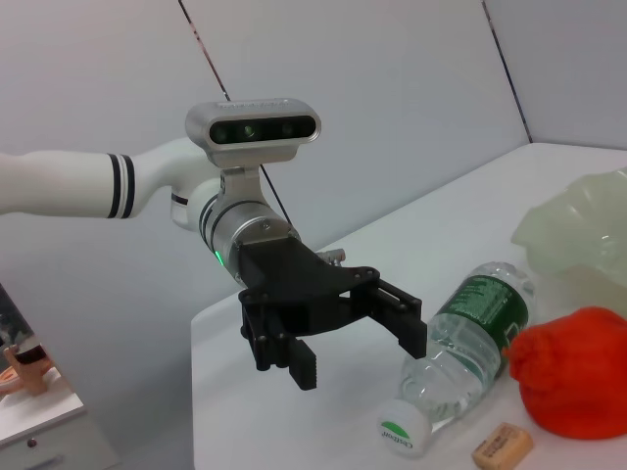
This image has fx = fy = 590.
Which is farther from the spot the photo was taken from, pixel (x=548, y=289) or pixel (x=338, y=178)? pixel (x=338, y=178)
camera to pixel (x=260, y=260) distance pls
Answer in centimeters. 40.5 centimeters
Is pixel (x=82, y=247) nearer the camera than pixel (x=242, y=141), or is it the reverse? pixel (x=242, y=141)
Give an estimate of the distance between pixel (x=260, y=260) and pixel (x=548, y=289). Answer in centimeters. 27.6 centimeters
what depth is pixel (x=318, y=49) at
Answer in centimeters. 86.0 centimeters
